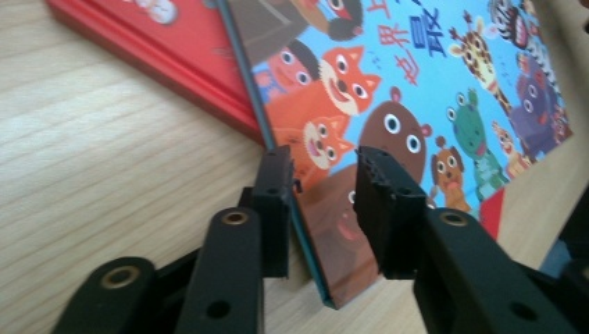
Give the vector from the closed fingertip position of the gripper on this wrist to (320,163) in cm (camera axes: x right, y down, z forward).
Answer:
(0.1, -0.3, 1.4)

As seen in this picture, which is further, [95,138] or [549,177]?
[549,177]

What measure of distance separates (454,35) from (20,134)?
211 millimetres

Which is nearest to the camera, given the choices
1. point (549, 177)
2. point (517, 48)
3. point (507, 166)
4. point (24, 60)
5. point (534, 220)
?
point (24, 60)

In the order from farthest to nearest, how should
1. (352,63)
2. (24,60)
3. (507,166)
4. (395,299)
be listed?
(507,166), (395,299), (352,63), (24,60)

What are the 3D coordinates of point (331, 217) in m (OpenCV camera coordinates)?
(0.015, 0.021, 0.125)

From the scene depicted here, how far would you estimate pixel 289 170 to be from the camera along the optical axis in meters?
0.087

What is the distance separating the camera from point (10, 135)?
0.092 m

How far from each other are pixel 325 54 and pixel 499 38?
0.150m

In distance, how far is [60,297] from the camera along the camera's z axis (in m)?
0.093

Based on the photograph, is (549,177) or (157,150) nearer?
(157,150)

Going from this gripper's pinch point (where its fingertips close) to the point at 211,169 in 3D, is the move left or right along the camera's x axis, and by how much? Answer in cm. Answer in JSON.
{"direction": "left", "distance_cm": 4.3}

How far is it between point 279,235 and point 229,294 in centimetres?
2.7

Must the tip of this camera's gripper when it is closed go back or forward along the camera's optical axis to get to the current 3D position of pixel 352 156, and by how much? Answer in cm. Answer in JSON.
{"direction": "forward", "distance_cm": 2.2}

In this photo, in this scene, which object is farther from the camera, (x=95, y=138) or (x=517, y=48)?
(x=517, y=48)

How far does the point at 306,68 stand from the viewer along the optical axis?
0.127m

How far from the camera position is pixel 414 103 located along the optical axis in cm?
15.4

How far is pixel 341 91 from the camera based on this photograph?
134 mm

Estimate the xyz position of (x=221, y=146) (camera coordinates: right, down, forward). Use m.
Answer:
(-0.030, -0.008, 0.124)

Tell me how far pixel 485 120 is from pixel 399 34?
3.12 inches

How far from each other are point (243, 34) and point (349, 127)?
58 millimetres

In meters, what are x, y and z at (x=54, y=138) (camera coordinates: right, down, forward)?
(-0.078, -0.009, 0.097)

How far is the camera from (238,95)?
11.8 cm

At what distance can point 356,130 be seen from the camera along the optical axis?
136 mm

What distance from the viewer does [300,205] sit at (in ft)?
0.392

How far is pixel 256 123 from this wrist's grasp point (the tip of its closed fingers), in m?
0.033

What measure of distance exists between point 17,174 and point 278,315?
0.104 metres
